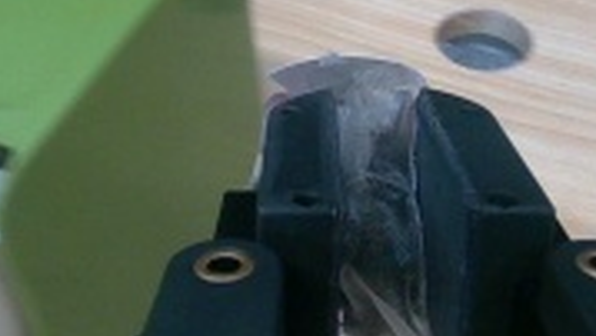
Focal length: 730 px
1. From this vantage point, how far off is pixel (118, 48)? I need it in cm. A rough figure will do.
about 19 cm
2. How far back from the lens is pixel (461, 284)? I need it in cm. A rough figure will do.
about 8 cm
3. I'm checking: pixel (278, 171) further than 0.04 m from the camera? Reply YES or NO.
YES
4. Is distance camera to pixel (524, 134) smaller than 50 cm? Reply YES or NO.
YES
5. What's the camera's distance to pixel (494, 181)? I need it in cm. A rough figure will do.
about 8 cm
